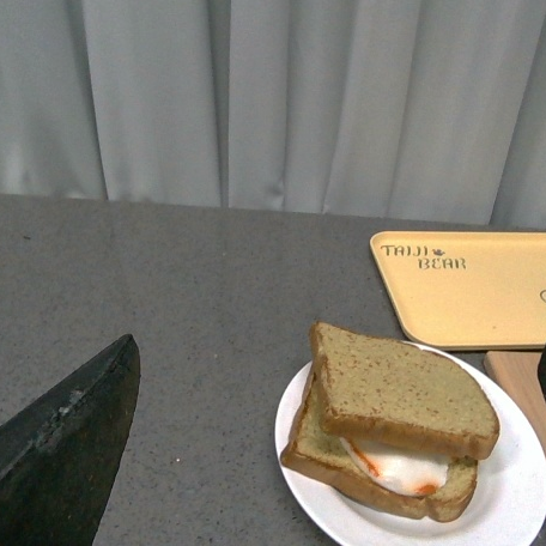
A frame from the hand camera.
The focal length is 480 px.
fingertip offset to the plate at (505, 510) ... Right: 13.7cm, down: 24.2cm and forward: 11.9cm
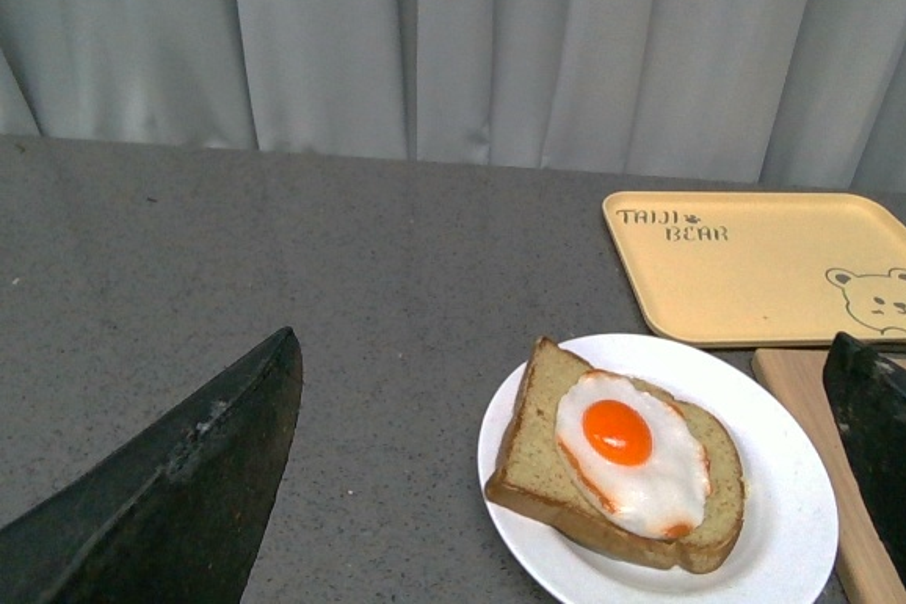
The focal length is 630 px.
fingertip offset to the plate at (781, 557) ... Right: 13.8cm, down: 24.4cm and forward: 12.0cm
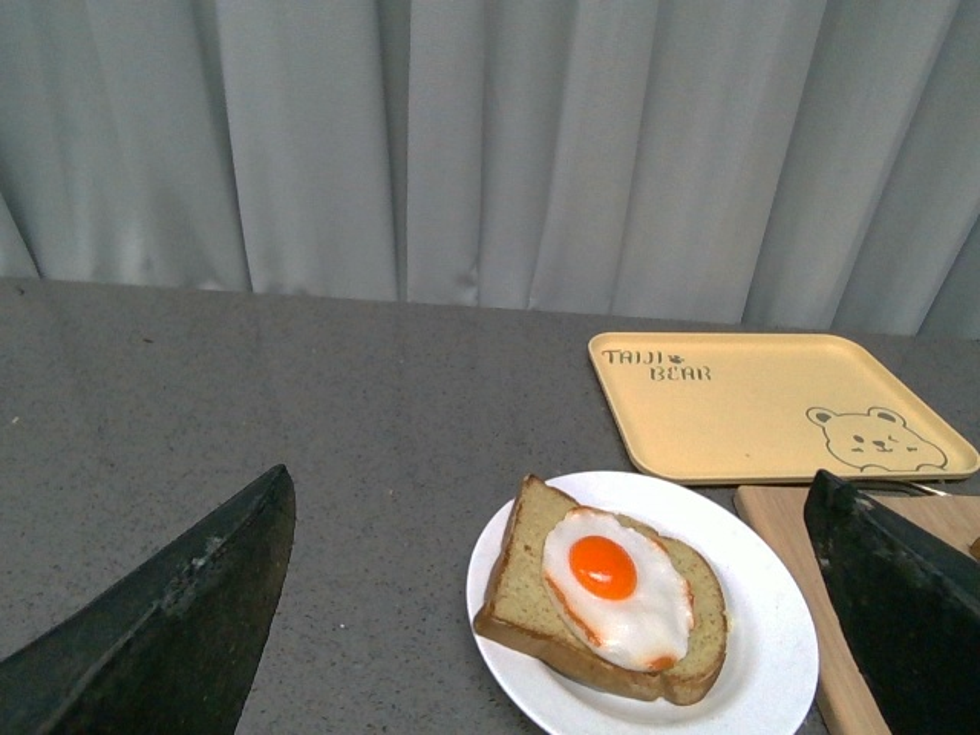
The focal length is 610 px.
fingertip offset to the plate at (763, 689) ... Right: 13.8cm, down: 24.4cm and forward: 12.0cm
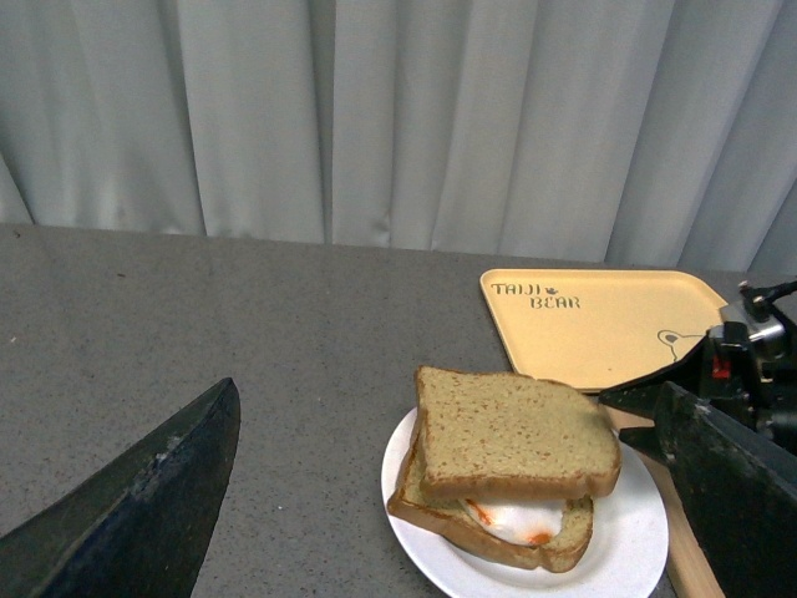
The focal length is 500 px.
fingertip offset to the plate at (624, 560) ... Right: 13.9cm, down: 24.0cm and forward: 11.8cm
